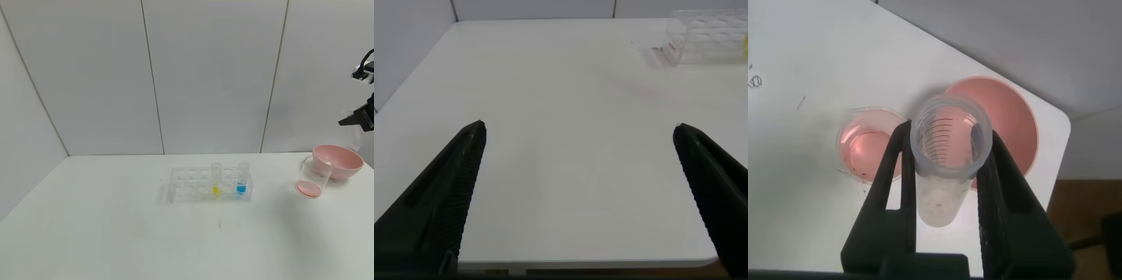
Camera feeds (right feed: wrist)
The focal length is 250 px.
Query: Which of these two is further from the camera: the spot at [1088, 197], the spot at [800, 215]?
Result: spot at [1088, 197]
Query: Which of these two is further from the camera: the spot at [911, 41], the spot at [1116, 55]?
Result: spot at [911, 41]
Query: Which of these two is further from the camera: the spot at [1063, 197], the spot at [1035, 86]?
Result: spot at [1063, 197]
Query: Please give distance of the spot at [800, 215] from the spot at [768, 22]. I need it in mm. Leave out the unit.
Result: 264
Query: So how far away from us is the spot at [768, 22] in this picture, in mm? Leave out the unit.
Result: 333
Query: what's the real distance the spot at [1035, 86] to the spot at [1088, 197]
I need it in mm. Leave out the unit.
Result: 1062
